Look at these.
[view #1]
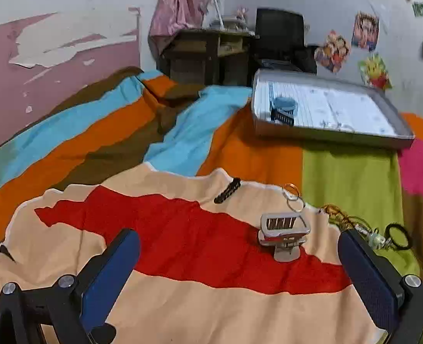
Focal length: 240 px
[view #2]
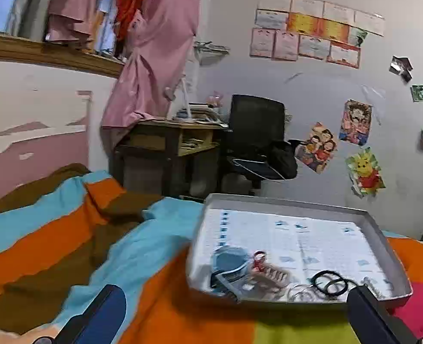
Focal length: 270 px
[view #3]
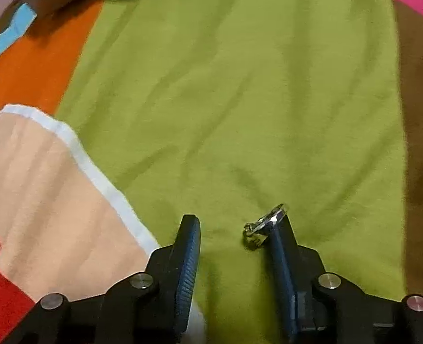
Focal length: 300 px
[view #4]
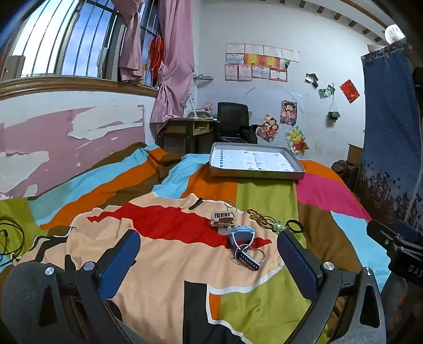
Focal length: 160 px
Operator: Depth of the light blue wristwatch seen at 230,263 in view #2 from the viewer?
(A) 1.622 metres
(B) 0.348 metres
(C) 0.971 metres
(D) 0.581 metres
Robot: B
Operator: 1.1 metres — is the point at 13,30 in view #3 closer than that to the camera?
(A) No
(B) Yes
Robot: B
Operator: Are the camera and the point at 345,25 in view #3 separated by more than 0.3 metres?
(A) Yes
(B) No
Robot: B
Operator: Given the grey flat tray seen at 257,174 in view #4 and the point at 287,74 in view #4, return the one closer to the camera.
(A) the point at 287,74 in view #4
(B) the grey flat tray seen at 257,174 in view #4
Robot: B
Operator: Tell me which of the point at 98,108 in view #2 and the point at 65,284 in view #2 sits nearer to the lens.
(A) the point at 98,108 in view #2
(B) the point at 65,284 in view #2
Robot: B
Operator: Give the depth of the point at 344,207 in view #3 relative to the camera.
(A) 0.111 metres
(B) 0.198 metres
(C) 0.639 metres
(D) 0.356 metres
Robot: A
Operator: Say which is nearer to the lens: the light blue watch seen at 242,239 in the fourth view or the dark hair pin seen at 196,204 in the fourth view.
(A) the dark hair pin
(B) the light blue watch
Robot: B
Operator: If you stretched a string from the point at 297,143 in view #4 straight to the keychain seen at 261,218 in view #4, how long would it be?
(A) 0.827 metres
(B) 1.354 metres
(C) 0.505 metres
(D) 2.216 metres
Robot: D
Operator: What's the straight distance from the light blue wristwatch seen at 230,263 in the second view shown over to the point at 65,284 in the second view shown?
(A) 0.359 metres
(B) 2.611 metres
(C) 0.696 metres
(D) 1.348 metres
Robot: A
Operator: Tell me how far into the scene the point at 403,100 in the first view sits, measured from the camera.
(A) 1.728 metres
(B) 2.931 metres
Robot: A
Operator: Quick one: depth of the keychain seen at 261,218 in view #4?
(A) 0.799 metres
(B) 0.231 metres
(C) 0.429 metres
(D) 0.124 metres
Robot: C
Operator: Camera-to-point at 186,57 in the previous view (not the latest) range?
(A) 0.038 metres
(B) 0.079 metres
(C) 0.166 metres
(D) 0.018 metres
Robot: C
